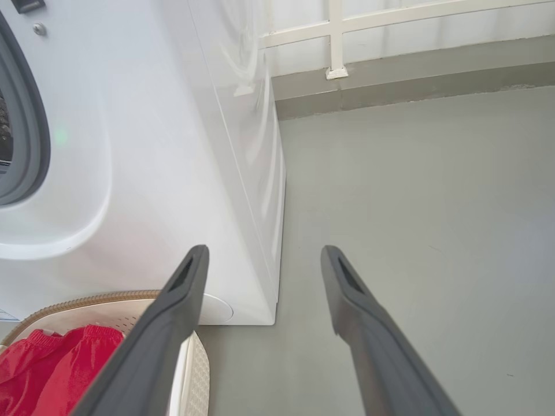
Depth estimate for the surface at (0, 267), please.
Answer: About 383mm
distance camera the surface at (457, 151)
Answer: About 776mm
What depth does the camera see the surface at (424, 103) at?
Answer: About 999mm
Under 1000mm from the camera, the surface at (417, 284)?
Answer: Yes
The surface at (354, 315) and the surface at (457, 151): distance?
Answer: About 841mm
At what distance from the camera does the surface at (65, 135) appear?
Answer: About 259mm
